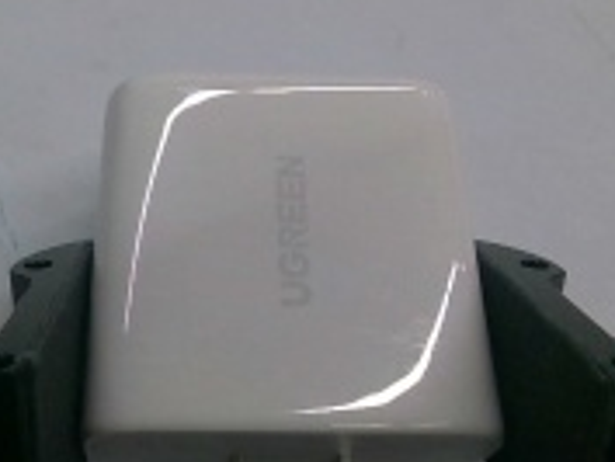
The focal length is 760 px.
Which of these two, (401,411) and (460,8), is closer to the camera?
(401,411)

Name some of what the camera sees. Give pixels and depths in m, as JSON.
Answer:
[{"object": "white UGREEN wall charger", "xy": [283, 286], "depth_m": 0.086}]

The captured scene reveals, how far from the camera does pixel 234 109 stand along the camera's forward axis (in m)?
0.10

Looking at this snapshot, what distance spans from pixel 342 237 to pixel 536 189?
0.05 meters

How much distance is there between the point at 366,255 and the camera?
0.09m

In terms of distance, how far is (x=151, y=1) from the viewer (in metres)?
0.14

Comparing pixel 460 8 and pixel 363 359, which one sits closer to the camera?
pixel 363 359

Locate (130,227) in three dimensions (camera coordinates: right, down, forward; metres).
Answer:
(-0.021, 0.000, 0.089)

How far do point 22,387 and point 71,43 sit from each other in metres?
0.09

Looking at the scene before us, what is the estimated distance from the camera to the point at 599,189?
134mm

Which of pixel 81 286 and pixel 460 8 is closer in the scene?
pixel 81 286

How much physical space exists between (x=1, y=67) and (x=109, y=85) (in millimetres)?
20

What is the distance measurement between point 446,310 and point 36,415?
4.7 cm

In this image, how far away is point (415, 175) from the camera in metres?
0.10

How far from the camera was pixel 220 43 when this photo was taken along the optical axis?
141 mm

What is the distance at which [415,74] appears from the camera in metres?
0.14

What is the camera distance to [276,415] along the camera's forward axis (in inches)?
3.11

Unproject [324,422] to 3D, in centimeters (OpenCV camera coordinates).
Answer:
(0.2, 2.0, 8.0)
